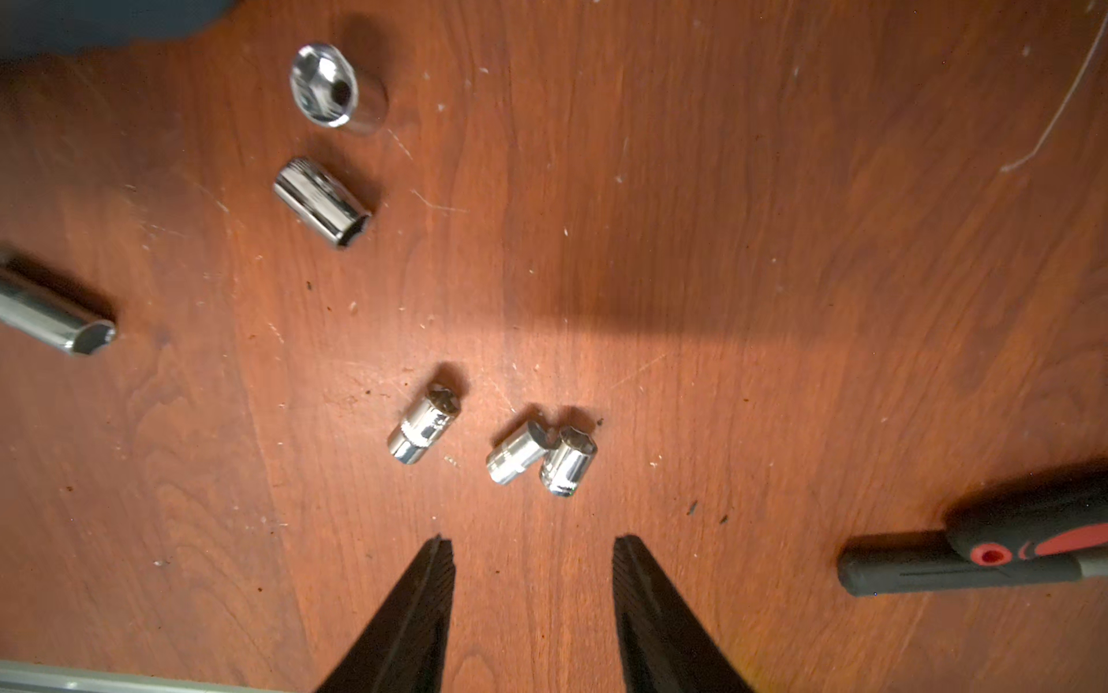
For a two-finger grasp, how wide is the chrome socket at column 433, row 412?
15mm
From the camera, how far is the chrome socket at column 433, row 412?
(A) 458mm
(B) 311mm
(C) 143mm
(D) 211mm
(C) 143mm
